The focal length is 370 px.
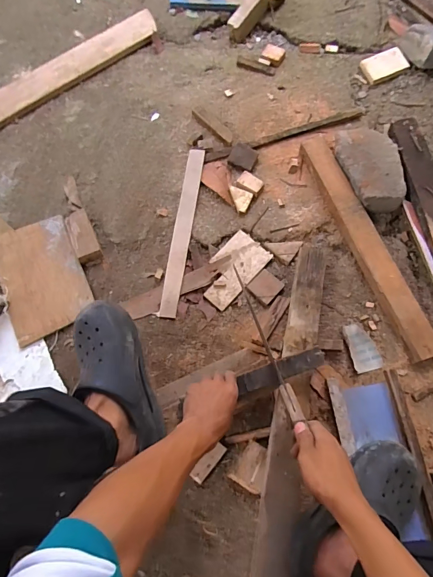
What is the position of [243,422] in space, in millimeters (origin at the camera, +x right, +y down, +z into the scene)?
(54, 261, 721)

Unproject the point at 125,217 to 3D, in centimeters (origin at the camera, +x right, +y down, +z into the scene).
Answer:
(-21.7, -17.0, 88.3)

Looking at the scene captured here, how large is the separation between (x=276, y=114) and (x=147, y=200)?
1.386ft

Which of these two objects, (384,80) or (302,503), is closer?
(302,503)

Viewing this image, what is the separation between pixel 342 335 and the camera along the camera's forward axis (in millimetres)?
771

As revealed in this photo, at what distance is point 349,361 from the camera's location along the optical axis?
74.7cm

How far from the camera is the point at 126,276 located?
2.741 feet

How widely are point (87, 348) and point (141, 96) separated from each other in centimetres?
75.2

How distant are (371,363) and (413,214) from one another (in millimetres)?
354

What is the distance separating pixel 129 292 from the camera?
0.82 meters

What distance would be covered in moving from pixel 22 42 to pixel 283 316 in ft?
3.75

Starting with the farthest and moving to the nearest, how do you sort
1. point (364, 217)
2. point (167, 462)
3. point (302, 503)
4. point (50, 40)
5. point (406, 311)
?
point (50, 40) → point (364, 217) → point (406, 311) → point (302, 503) → point (167, 462)

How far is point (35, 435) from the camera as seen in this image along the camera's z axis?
0.42m

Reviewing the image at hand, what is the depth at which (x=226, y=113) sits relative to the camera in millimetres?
988

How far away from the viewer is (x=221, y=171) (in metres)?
0.92

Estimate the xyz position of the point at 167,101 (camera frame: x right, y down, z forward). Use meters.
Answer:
(-0.136, -0.515, 1.012)

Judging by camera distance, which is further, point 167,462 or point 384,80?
point 384,80

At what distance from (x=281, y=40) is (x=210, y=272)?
2.644 feet

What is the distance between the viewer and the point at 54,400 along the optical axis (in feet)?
1.65

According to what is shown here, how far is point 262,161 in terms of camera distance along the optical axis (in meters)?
0.93

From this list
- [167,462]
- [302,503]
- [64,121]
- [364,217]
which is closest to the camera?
[167,462]

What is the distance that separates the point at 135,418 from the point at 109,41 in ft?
3.51

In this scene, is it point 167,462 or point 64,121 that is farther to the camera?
point 64,121
